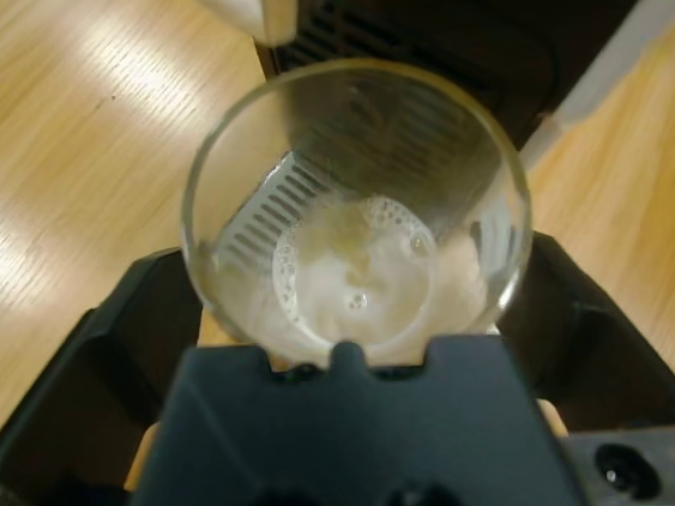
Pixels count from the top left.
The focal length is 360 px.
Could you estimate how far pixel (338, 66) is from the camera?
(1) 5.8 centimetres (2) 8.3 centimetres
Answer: (2)
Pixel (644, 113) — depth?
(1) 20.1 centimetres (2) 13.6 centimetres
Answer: (1)
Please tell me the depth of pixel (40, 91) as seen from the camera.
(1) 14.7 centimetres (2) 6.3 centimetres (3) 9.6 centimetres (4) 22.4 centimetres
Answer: (4)
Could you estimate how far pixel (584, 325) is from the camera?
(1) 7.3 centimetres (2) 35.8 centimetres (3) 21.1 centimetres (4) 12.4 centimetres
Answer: (1)
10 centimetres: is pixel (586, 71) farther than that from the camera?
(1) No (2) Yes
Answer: (1)
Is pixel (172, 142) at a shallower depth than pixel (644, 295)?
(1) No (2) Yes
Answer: (1)
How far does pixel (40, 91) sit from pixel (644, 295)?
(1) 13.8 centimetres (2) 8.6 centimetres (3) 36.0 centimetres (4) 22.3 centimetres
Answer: (3)
